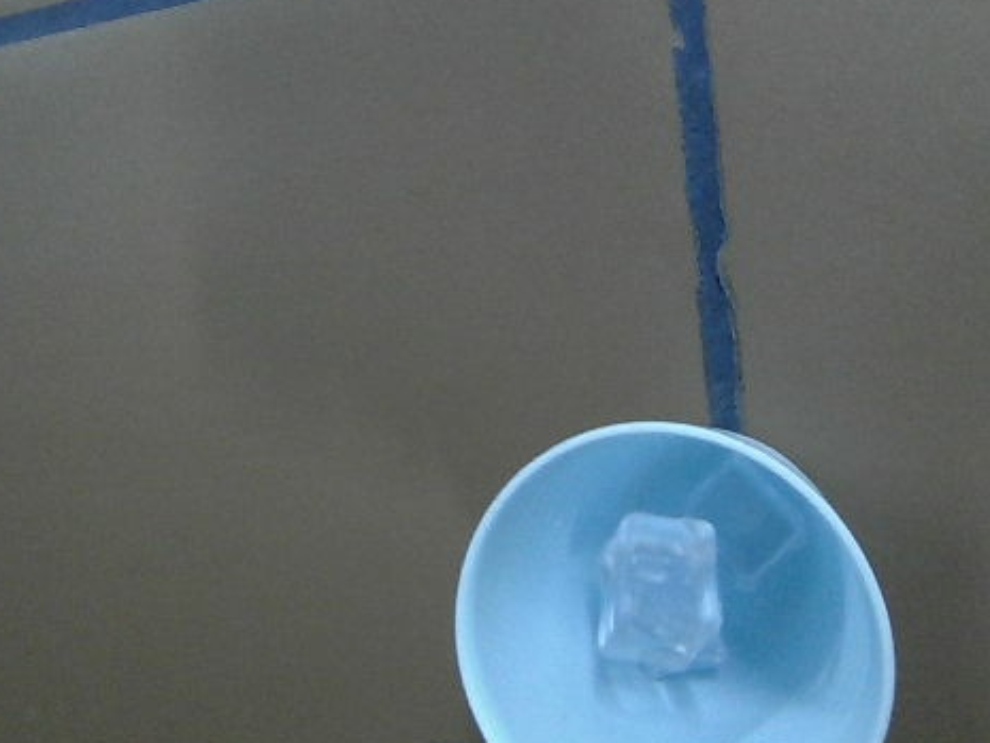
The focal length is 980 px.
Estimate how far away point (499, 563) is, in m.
0.19
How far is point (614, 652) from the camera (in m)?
0.23
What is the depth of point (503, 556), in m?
0.19
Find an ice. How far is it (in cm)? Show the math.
Pixel: (658, 563)
Endpoints: (661, 516), (661, 675)
Span in the image = 675 - 516 = 159 px
True span ≈ 3.7 cm
Depth = focal length × true span / span in the image = 980 × 3.7 / 159 = 22.8 cm
